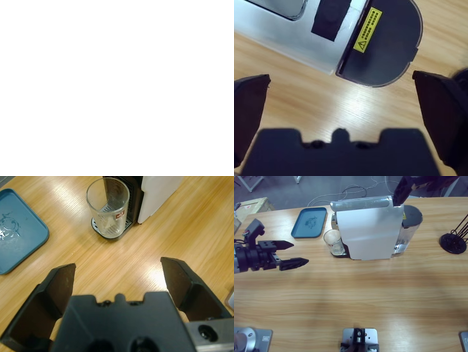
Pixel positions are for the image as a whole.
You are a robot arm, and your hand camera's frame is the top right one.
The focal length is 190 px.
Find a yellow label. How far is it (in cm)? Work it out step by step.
Pixel: (367, 29)
Edges: (358, 51), (377, 9)
Span in the image = √((377 - 358)² + (51 - 9)²) = 46 px
Actual span ≈ 4.6 cm
Distance from the camera = focal length · actual span / span in the image = 190 · 4.6 / 46 = 19.0 cm
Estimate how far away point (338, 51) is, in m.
0.157
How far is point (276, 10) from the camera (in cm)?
14.3
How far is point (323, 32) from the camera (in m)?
0.148
